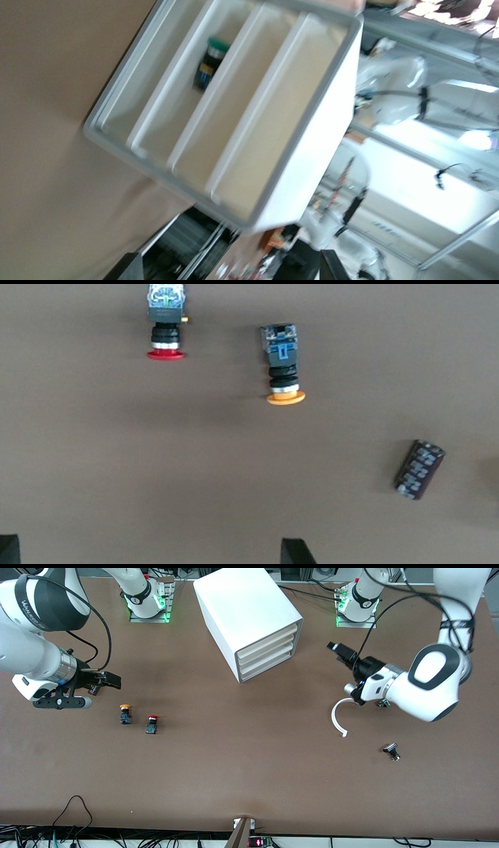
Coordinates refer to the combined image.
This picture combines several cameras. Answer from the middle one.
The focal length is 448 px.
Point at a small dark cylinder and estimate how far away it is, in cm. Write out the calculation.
Position in the image: (418, 469)
Endpoints: (403, 495), (432, 443)
Span in the image = √((432 - 403)² + (495 - 443)²) = 60 px
Actual span ≈ 6.6 cm
Depth = focal length × actual span / span in the image = 448 × 6.6 / 60 = 49.3 cm
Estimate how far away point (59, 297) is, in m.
0.463
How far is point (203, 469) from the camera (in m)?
0.516
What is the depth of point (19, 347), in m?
0.480
